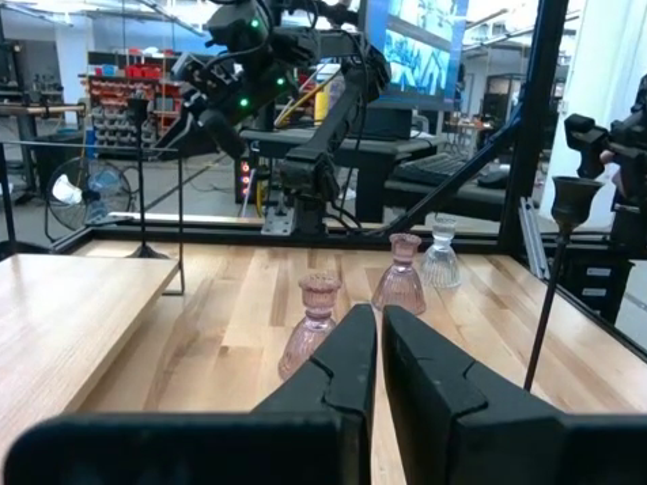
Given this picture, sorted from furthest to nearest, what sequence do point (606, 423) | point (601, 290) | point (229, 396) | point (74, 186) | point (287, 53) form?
1. point (74, 186)
2. point (601, 290)
3. point (287, 53)
4. point (229, 396)
5. point (606, 423)

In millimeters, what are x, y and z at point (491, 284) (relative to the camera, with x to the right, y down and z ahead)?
(251, 63, 649)

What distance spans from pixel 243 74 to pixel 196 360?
1.149 ft

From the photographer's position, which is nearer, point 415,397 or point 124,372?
point 415,397

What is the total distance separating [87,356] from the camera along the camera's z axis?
355 millimetres

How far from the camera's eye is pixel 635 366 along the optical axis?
1.563 feet

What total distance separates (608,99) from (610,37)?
1.222 ft

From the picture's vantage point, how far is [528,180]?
0.792m

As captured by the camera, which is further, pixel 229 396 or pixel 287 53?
pixel 287 53

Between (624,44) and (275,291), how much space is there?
3.076 metres

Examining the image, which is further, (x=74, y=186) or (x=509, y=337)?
(x=74, y=186)

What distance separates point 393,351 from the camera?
9.0 centimetres

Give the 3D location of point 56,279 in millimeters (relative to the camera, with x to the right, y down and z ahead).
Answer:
(-280, 39, 469)

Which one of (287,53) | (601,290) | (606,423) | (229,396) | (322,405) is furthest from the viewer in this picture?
(601,290)

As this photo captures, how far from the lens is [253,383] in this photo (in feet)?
1.358

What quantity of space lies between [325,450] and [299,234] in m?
0.745

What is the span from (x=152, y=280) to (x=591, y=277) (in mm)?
855

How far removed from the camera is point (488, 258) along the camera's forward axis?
2.463ft

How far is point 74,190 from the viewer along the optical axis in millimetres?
2965

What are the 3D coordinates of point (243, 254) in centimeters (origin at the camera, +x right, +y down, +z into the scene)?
(-12.6, 1.9, 70.5)

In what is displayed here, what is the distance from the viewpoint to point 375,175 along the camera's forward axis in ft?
3.615

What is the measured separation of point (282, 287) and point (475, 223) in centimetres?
56.9

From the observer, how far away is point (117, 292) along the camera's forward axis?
45.1 cm
